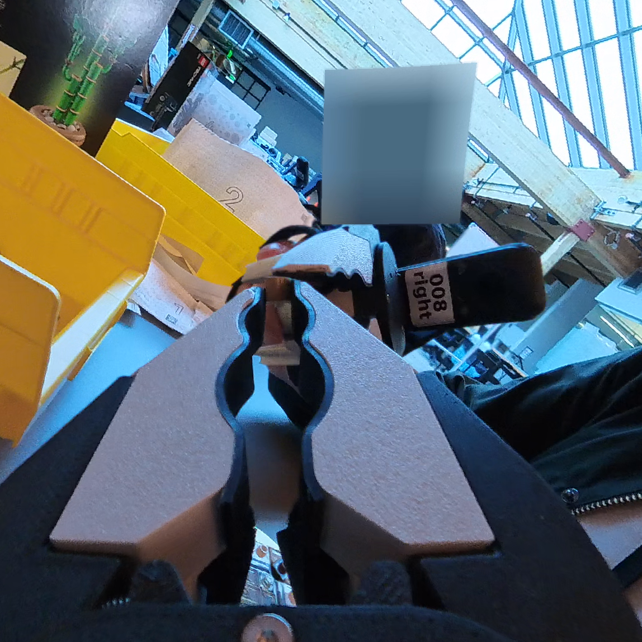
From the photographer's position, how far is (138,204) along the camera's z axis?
33.6 centimetres

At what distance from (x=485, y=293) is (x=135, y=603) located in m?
0.262

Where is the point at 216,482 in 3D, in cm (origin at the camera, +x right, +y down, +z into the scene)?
(-1.7, 2.6, 7.1)

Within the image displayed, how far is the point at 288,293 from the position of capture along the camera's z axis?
14.8cm

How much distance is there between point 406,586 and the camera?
5.9 cm

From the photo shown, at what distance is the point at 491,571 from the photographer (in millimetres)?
62

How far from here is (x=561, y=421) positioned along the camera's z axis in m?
0.414

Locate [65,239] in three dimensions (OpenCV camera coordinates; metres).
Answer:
(-0.196, -0.062, 0.330)

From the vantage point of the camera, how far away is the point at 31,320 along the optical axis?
0.153 meters

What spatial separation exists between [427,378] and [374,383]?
0.039ft

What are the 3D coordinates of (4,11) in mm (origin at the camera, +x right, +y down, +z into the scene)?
(-252, -246, 343)

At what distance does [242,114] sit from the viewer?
155.7 cm

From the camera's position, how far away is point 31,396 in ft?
0.547

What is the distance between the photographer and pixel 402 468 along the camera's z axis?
0.076 meters
